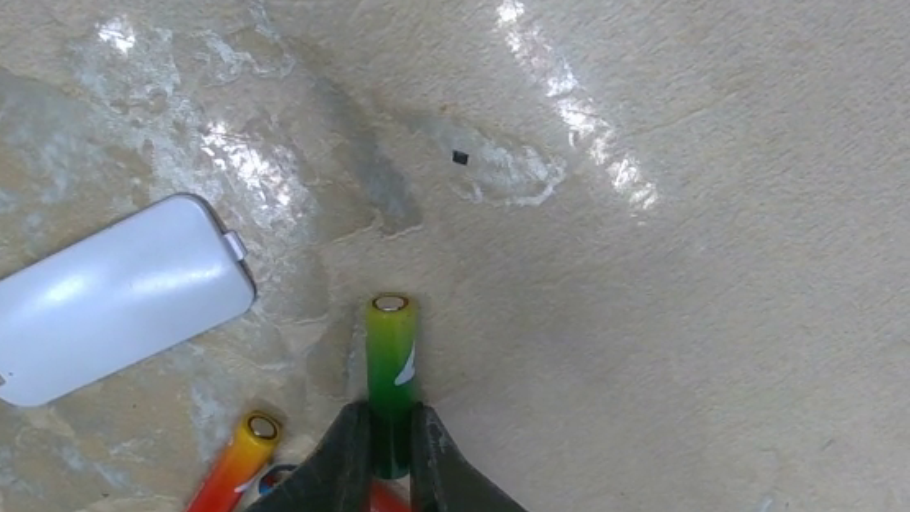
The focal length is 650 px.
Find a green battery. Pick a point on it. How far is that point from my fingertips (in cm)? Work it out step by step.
Where the fingertips would meet: at (392, 419), depth: about 14.9 cm
Green battery: at (391, 310), depth: about 12.9 cm
Forward = object depth - fingertip depth = 12.9 - 14.9 = -2.0 cm
Right of the fingertips: about 0.0 cm
Down from the fingertips: about -2.4 cm
Straight-line distance = sqrt(forward^2 + right^2 + down^2) = sqrt((-2.0)^2 + 0.0^2 + (-2.4)^2) = 3.1 cm
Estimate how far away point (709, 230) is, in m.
0.129
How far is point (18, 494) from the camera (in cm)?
16.4
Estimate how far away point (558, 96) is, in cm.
11.6
